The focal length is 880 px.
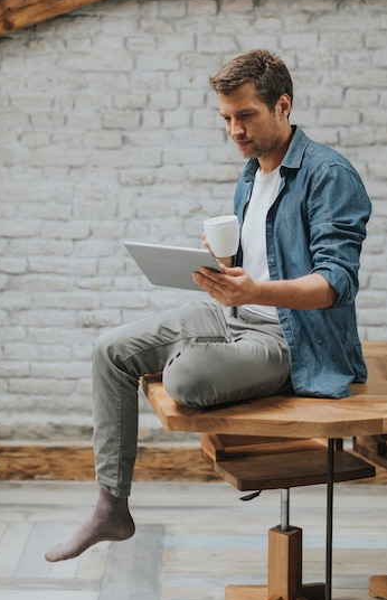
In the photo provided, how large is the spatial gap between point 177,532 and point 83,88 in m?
2.15

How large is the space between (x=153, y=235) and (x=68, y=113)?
73 cm

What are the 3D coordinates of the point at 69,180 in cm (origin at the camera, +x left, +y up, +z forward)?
(61, 59, 436)

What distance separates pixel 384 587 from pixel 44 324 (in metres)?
2.14

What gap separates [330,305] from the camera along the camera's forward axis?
7.76ft

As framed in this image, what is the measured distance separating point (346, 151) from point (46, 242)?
1547 mm

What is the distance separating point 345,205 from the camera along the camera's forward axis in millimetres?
2433

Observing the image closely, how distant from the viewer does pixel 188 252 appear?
2.18 meters

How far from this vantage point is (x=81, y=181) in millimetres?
4366

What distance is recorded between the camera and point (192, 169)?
172 inches

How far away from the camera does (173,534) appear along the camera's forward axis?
369 centimetres

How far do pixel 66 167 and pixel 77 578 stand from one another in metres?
2.01

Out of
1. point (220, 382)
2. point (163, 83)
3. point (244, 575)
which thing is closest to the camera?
point (220, 382)

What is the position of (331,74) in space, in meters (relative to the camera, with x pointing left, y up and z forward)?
(-0.67, 1.10, 4.29)

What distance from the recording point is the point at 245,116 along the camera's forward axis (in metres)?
2.54

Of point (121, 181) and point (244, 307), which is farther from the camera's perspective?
point (121, 181)

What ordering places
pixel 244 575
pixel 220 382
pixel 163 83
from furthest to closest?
pixel 163 83 → pixel 244 575 → pixel 220 382

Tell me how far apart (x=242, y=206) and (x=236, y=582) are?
1384mm

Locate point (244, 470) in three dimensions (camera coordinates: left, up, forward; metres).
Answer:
(-0.15, -0.50, 2.62)

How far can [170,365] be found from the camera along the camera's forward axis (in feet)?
7.91

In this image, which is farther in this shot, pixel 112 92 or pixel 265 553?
pixel 112 92

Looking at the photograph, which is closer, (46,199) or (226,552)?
(226,552)

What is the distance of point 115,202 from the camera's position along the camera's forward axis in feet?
14.4
